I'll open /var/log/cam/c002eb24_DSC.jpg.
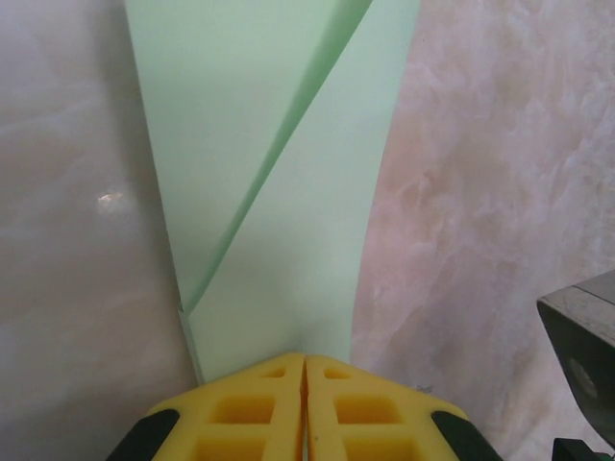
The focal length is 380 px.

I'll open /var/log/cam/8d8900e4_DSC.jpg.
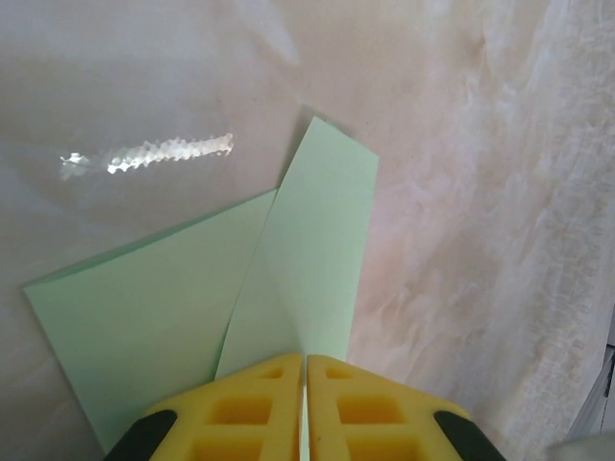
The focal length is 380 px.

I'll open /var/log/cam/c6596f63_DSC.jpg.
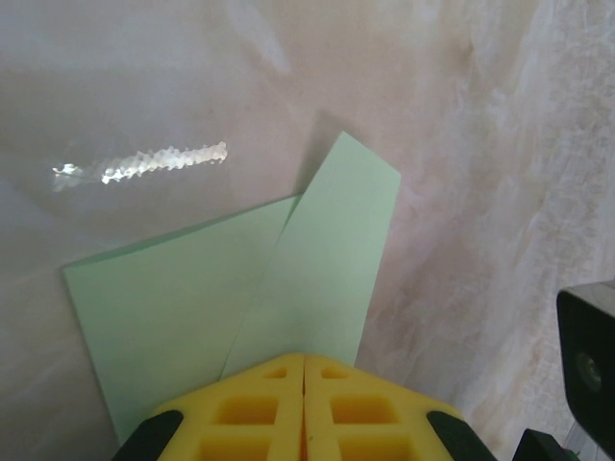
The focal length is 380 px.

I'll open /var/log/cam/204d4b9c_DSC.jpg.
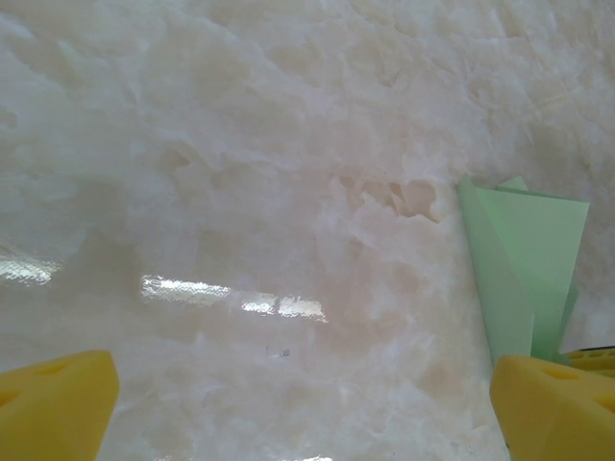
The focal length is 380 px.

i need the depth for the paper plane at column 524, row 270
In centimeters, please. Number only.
24
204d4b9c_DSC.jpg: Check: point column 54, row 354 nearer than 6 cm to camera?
No.
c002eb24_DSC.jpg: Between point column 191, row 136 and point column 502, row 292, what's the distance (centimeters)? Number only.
15
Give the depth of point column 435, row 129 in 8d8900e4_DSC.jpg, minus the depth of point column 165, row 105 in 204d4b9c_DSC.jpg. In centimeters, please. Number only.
-6
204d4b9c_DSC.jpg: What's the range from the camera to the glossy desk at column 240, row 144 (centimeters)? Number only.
19
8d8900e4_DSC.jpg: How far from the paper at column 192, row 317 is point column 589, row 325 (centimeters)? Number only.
41
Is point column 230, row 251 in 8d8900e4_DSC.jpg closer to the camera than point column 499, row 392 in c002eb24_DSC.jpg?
Yes.
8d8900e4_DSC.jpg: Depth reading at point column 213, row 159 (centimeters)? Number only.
7
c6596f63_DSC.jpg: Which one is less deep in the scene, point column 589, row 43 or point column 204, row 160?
point column 204, row 160
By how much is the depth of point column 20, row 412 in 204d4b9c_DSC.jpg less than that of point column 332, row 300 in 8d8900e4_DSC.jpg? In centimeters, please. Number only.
3
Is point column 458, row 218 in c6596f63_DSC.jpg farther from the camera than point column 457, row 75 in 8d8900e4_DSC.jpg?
Yes.
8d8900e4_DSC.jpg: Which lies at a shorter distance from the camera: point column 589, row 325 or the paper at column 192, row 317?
paper at column 192, row 317
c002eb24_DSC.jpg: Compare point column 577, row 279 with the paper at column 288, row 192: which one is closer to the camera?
paper at column 288, row 192
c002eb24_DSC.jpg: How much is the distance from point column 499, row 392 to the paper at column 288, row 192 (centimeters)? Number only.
15
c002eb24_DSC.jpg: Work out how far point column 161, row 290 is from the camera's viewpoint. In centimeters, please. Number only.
7
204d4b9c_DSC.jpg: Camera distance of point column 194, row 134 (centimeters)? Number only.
18
